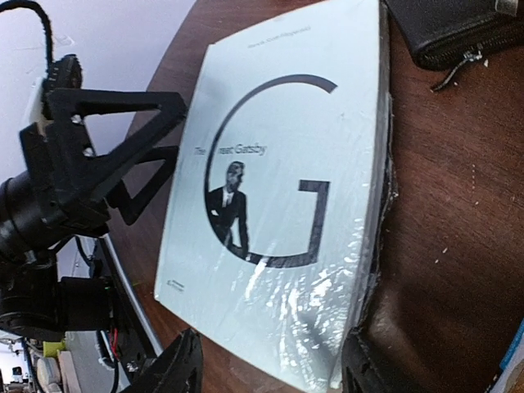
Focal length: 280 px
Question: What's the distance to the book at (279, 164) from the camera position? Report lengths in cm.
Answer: 14.2 centimeters.

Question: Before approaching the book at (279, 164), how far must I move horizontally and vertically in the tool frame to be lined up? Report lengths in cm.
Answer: Right 0.5 centimeters, then up 4.5 centimeters.

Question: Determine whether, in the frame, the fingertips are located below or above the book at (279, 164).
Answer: Below.

